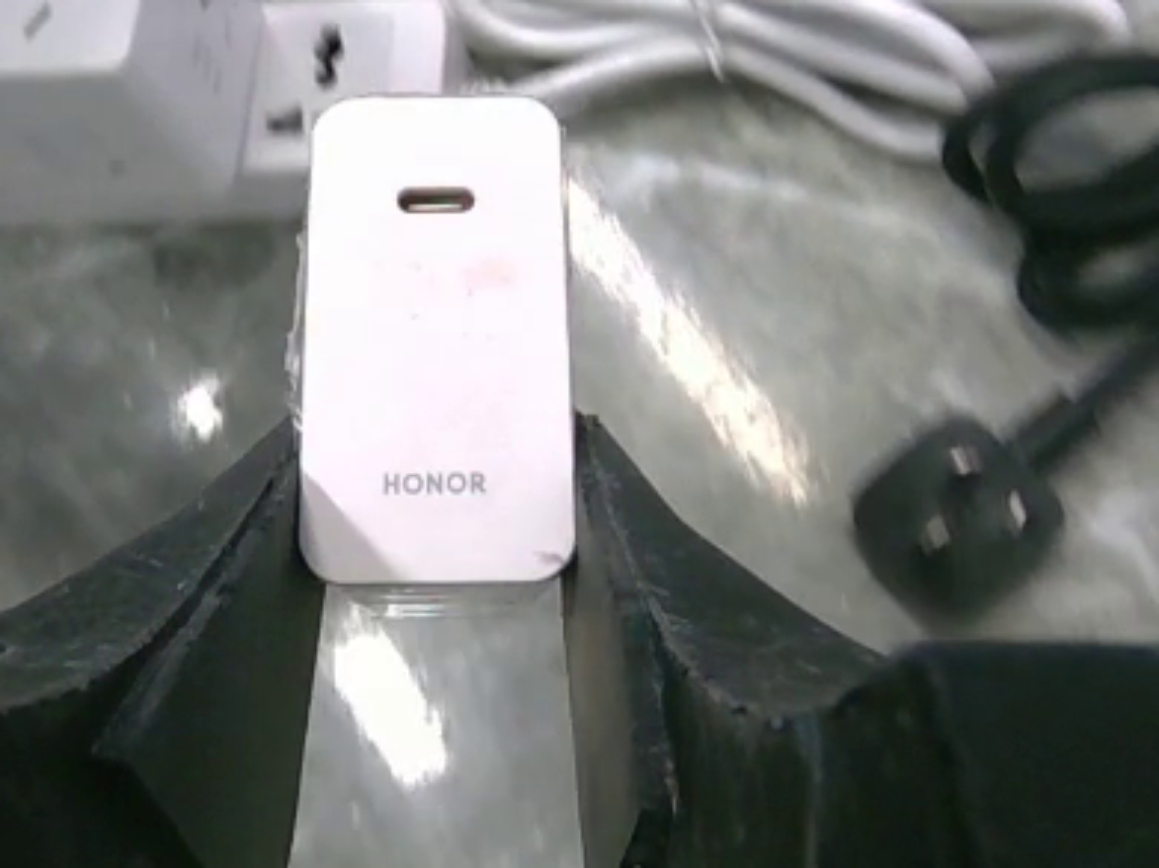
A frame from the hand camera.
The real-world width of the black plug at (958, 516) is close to 4 cm.
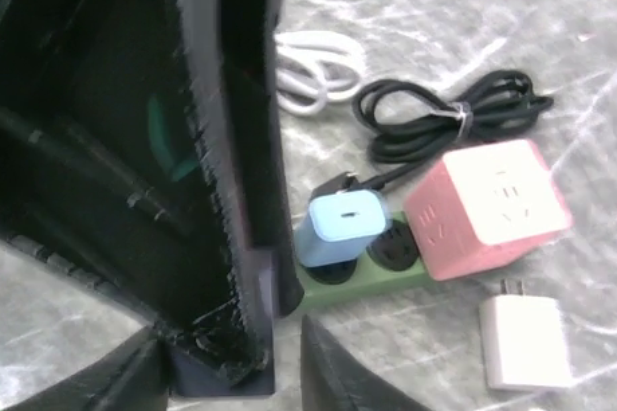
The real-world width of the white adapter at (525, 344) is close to 5 cm.
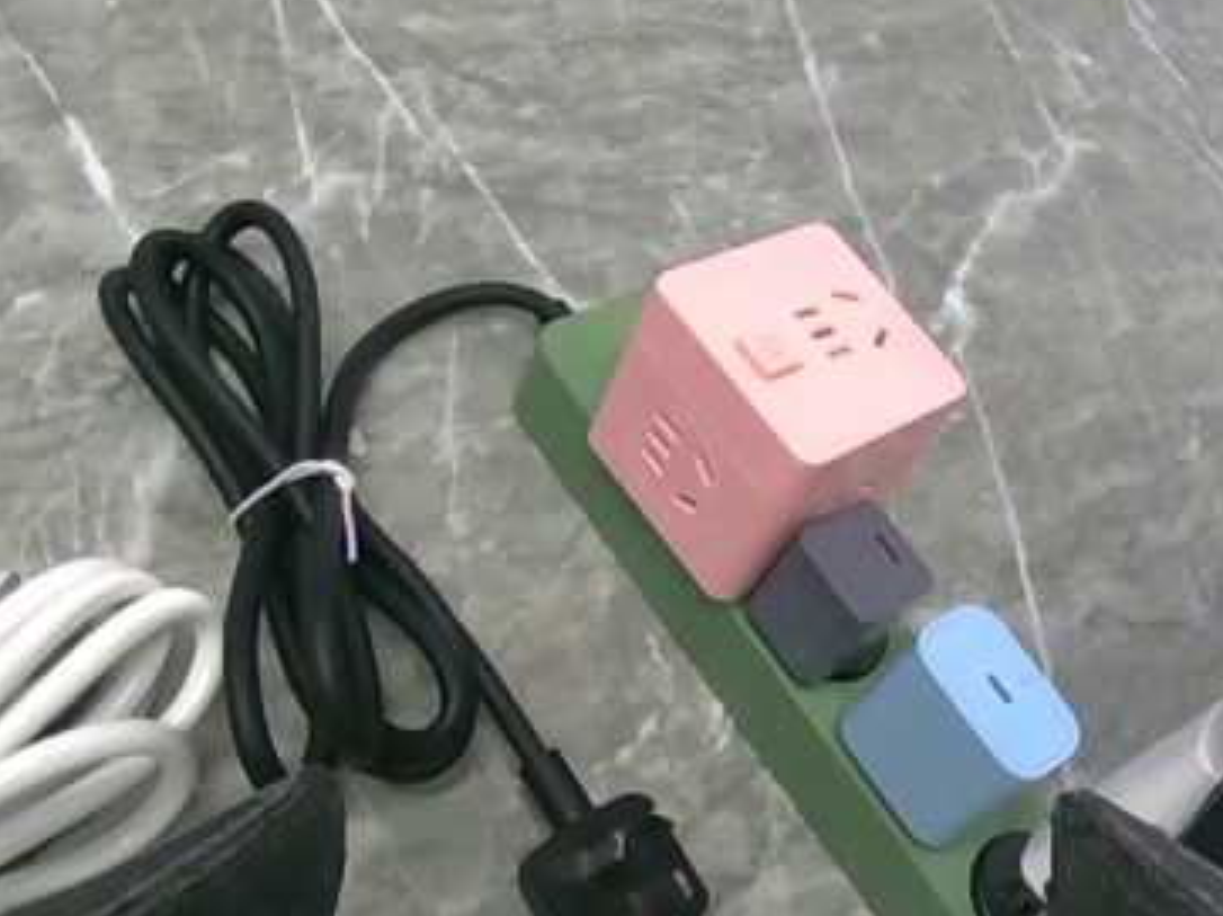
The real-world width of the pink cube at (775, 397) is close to 8 cm.
